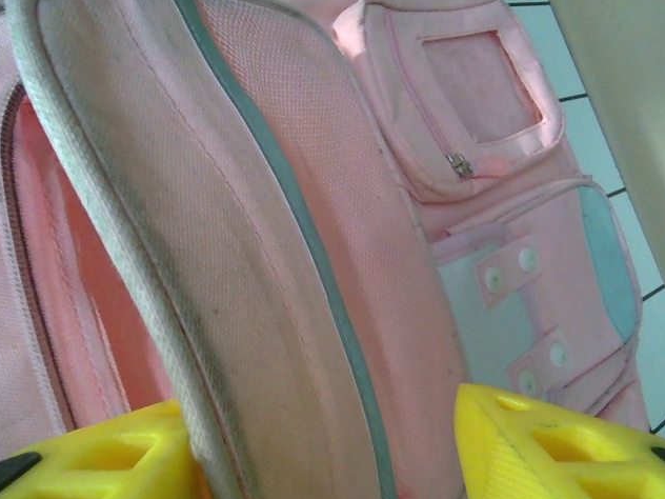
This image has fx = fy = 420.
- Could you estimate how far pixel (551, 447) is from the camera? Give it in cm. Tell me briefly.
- Pixel (551, 447) appears at a camera distance of 7 centimetres.
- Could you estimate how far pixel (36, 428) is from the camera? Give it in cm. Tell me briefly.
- Pixel (36, 428) appears at a camera distance of 11 centimetres.
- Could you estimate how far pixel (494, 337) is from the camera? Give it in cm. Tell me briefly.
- Pixel (494, 337) appears at a camera distance of 23 centimetres.
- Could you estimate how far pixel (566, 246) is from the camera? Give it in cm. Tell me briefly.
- Pixel (566, 246) appears at a camera distance of 26 centimetres.
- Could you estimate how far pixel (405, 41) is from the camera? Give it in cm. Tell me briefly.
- Pixel (405, 41) appears at a camera distance of 23 centimetres.
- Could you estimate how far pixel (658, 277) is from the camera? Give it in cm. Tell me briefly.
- Pixel (658, 277) appears at a camera distance of 40 centimetres.
